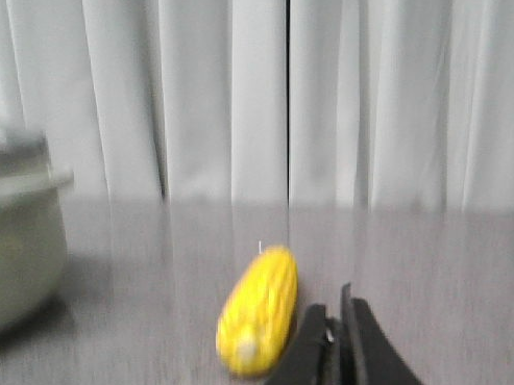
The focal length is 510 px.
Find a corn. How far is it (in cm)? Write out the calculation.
Location: (255, 317)
Edge pixels: (226, 301), (291, 319)
Apparent span = sqrt((291 - 226)^2 + (319 - 301)^2) = 67 px
Physical span ≈ 4.9 cm
Distance = focal length * physical span / apparent span = 510 * 4.9 / 67 = 37.3 cm
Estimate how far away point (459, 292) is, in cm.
49.4
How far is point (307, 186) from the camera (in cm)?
79.3
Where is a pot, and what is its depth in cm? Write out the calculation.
Location: (31, 233)
Edge pixels: (35, 133), (35, 308)
Apparent span = 308 - 133 = 175 px
Physical span ≈ 14.6 cm
Distance = focal length * physical span / apparent span = 510 * 14.6 / 175 = 42.5 cm
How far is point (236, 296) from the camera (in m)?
0.382
